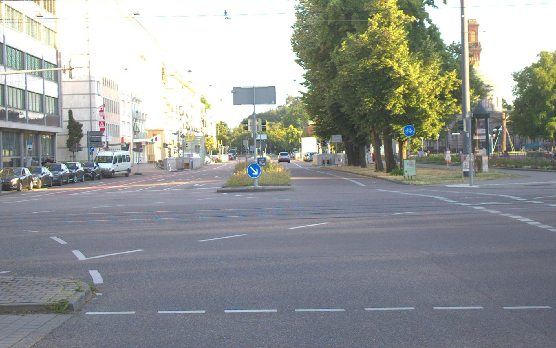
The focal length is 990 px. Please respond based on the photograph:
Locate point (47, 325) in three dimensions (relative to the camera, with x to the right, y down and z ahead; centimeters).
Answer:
(-212, 143, 920)

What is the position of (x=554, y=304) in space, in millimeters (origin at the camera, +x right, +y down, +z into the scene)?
(2931, 1397, 10425)

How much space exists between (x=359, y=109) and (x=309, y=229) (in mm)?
54635

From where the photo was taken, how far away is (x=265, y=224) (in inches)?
830

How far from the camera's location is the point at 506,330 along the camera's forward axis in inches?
353

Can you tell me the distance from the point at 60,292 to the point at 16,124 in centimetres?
7139

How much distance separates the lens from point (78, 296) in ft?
34.3

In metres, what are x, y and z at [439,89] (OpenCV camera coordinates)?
(9.94, -4.87, 60.36)

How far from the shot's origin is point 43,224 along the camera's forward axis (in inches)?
909

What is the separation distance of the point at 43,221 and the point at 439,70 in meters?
39.3

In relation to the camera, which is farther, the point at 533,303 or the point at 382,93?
the point at 382,93

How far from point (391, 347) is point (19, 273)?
719cm

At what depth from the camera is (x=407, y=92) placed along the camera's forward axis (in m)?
56.5

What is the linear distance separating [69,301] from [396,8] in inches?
2040

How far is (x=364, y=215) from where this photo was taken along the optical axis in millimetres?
23204

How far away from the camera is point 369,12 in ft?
222

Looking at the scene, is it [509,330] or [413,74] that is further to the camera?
[413,74]

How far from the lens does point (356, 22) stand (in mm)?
68290

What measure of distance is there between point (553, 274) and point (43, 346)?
721cm

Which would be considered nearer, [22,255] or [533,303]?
[533,303]

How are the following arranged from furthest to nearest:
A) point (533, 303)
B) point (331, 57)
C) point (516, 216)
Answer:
point (331, 57) > point (516, 216) > point (533, 303)

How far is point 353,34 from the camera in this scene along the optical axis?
2729 inches

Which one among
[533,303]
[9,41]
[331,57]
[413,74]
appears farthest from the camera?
[9,41]
